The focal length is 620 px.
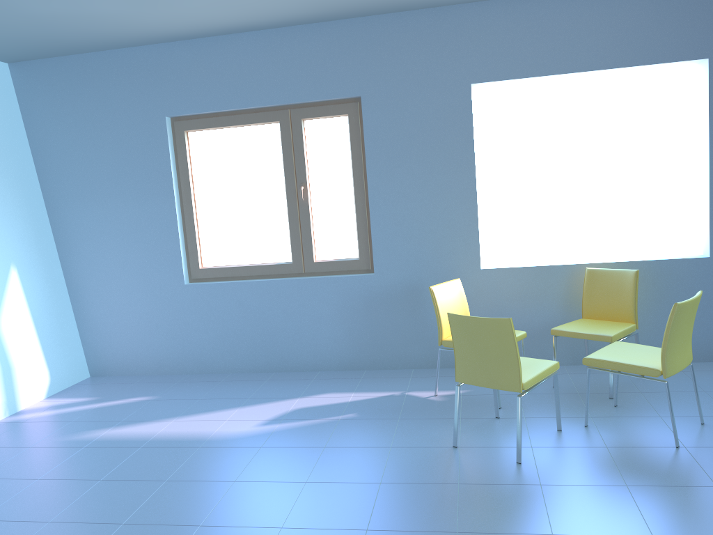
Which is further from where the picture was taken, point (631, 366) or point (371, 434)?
point (371, 434)

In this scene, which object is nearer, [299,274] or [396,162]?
[396,162]

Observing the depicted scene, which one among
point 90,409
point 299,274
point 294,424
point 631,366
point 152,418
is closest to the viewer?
point 631,366

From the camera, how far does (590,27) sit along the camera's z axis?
3992mm

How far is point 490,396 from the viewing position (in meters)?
3.82

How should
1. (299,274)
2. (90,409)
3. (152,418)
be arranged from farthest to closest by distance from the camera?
(299,274)
(90,409)
(152,418)

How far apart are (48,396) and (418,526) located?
328cm

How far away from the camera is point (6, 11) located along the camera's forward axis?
3.55 meters

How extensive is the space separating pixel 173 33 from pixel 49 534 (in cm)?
321

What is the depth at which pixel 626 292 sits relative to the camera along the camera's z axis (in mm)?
3884

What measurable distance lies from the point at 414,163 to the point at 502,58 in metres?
0.90

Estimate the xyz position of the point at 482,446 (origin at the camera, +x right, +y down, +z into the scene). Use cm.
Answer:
(64, 90, 312)

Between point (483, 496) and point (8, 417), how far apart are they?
3260 millimetres

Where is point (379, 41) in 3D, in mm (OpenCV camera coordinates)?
(160, -1551, 4238)

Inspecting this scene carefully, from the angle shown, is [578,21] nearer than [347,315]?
Yes

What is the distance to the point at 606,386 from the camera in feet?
12.6

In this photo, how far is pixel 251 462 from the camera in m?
3.15

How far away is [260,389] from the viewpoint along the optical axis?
4335 millimetres

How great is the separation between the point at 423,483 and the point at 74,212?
11.6 feet

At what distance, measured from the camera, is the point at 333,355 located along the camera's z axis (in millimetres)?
4610

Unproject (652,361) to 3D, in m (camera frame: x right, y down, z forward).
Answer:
(1.47, 0.47, 3.08)

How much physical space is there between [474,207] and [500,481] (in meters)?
2.06

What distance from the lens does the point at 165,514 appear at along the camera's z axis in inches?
106
